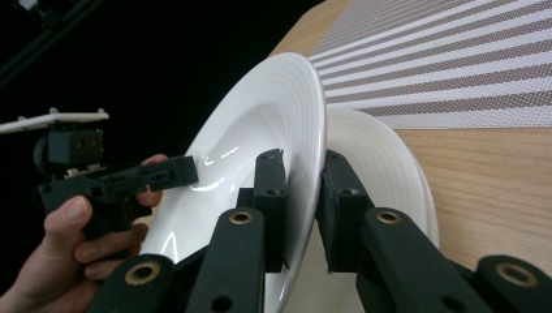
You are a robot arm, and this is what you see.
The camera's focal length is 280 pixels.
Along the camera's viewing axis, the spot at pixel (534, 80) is 16.2 centimeters out.
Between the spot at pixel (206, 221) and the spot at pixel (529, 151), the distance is 20.8 centimeters.
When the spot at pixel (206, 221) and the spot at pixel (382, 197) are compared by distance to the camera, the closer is the spot at pixel (382, 197).
